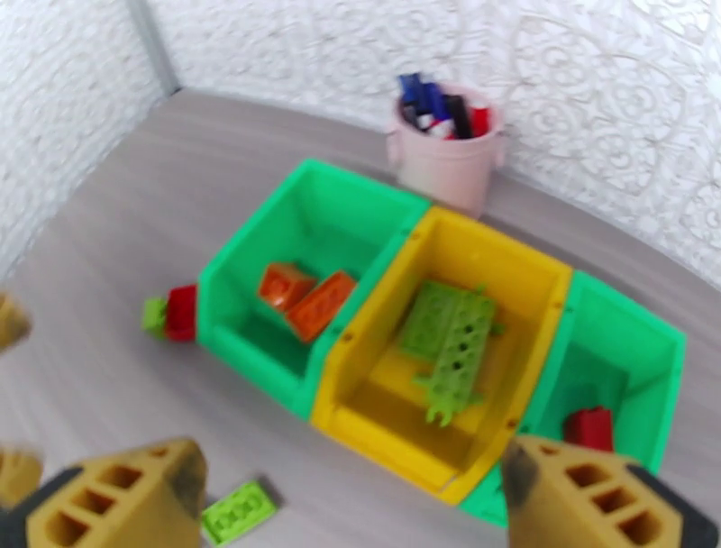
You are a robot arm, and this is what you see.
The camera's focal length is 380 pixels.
If this shot were displayed mirrored, like a selfie preview, is the orange lego near (314, 313) on the right or left of the red lego near (589, 426)?

Right

With +z pointing forward from the camera, does the red lego near (589, 426) have the greater z coordinate compared with the orange lego near (314, 313)?

No

Flicking between left and right images of a stereo camera here, which would appear to jump more: the orange lego near (314, 313) or the red lego near (589, 426)?

The red lego

After turning the image a quarter turn counterclockwise, would the red lego near (589, 426) sit above or below the orange lego near (314, 313)?

Above

Ranking the objects by how close they appear to the image's bottom edge, closest first, does the red lego near (589, 426) rank above the orange lego near (314, 313)?

Yes

